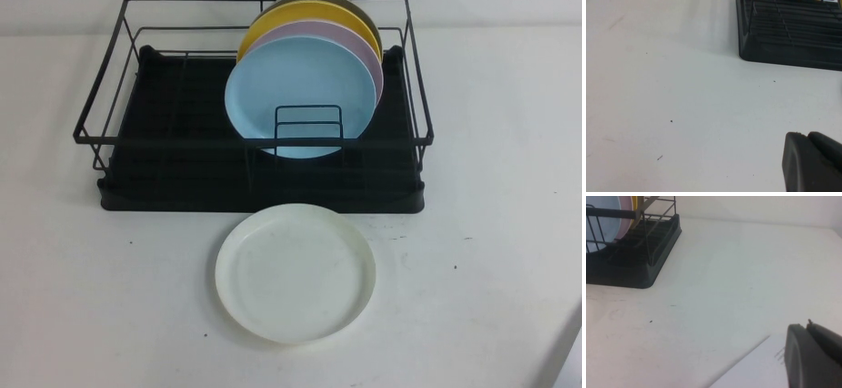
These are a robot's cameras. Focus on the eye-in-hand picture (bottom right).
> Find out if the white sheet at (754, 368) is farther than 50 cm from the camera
No
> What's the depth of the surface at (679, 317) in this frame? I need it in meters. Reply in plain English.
The surface at (679, 317) appears at a camera distance of 0.351 m.
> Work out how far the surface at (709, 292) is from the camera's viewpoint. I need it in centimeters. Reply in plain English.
The surface at (709, 292) is at a depth of 41.0 cm.
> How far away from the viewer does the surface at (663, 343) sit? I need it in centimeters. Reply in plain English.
The estimated depth of the surface at (663, 343) from the camera is 30.7 cm.
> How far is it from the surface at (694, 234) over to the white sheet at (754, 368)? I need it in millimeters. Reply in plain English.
The direct distance between the surface at (694, 234) and the white sheet at (754, 368) works out to 427 mm.
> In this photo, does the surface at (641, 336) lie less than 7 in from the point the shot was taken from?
No
